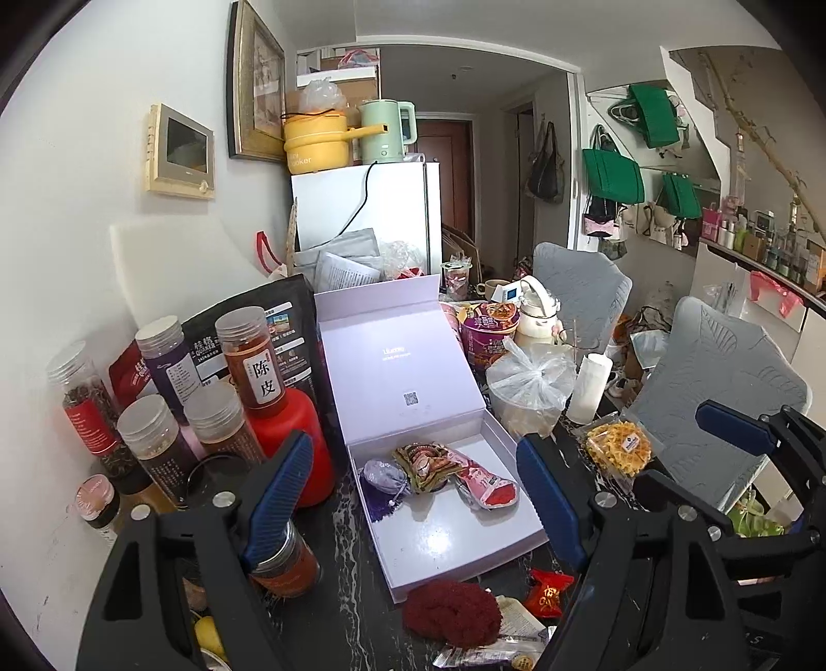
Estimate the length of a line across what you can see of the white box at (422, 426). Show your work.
Actual size ≈ 21.9 cm
Edges: (348, 451), (484, 406)
Size in pixels = √((484 − 348)² + (451 − 406)²) = 143 px
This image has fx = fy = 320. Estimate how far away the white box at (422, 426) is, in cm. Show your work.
Distance from the camera = focal length × actual size ÷ size in pixels = 320 × 21.9 ÷ 143 = 49.0 cm
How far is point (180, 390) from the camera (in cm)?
28.1
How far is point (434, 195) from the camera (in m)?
1.025
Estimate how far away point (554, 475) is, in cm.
8.5
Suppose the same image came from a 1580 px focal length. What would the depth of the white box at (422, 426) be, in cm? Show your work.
Distance from the camera = focal length × actual size ÷ size in pixels = 1580 × 21.9 ÷ 143 = 242.0 cm
